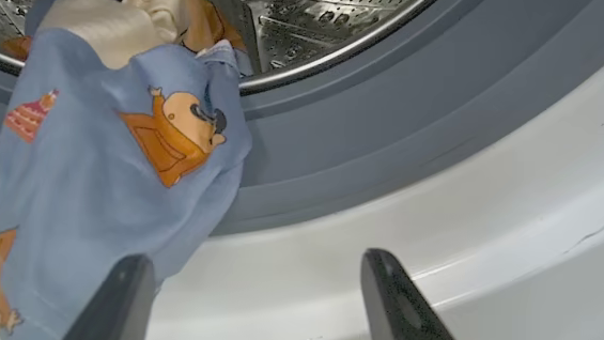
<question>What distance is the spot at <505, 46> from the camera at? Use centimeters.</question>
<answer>approx. 17.9 centimeters</answer>
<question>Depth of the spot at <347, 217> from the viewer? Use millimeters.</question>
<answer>approx. 216 millimeters</answer>
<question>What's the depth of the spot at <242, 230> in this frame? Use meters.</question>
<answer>approx. 0.208 meters</answer>
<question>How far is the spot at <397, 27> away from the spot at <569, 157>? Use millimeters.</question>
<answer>approx. 86 millimeters</answer>
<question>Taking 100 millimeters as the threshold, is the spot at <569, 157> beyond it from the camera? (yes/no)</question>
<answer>yes</answer>
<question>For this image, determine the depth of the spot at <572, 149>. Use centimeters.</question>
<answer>approx. 20.8 centimeters</answer>
